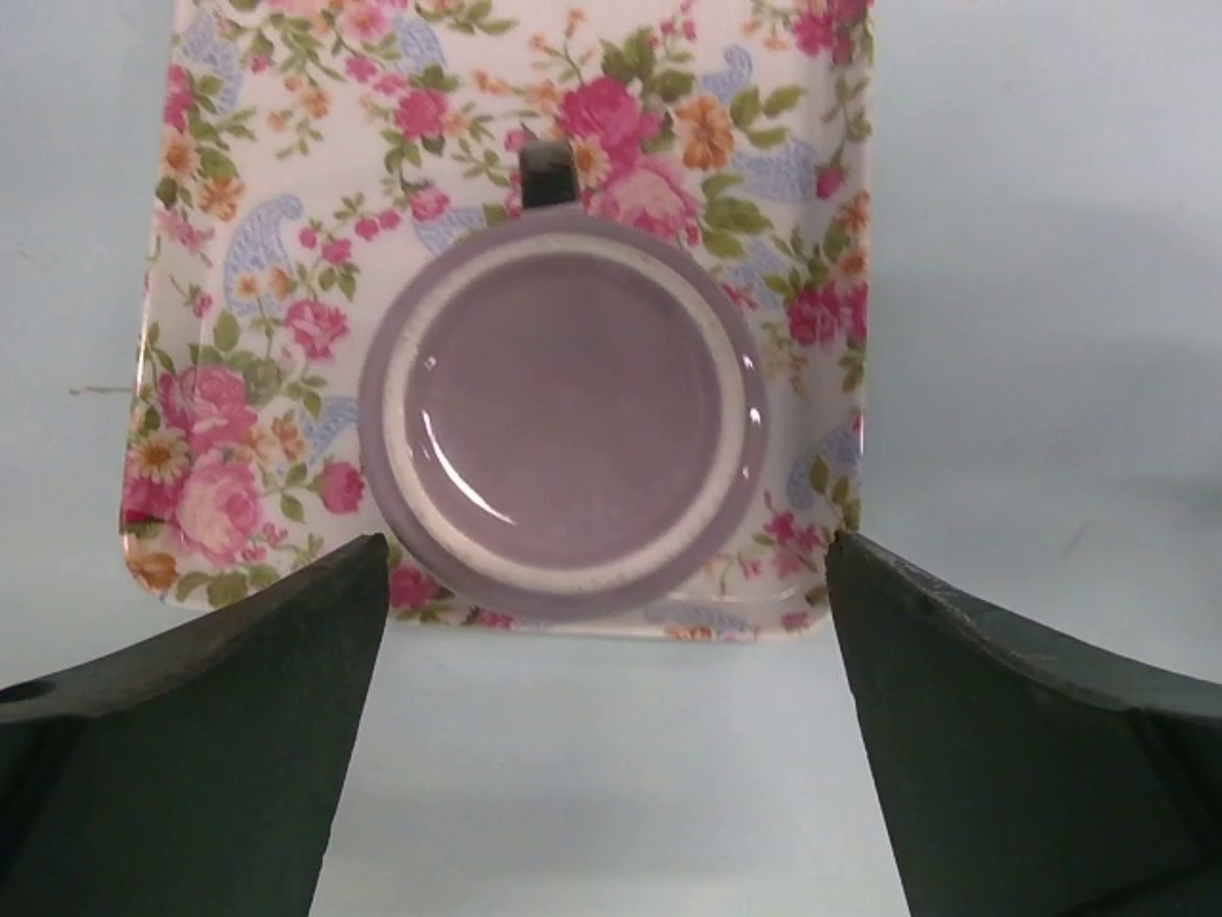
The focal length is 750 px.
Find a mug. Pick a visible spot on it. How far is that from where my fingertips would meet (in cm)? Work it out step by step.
Where the fingertips would meet: pixel (608, 552), depth ≈ 14.9 cm
Mug: pixel (564, 430), depth ≈ 14.7 cm
Forward = object depth − fingertip depth = 14.7 − 14.9 = -0.2 cm
Right of the fingertips ≈ -0.9 cm
Down from the fingertips ≈ -2.4 cm
Straight-line distance = √(forward² + right² + down²) = √((-0.2)² + (-0.9)² + (-2.4)²) = 2.6 cm
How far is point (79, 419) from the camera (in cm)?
22.5
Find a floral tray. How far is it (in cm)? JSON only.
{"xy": [249, 287], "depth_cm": 22.9}
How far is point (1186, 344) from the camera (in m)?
0.246
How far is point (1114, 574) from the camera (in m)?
0.239
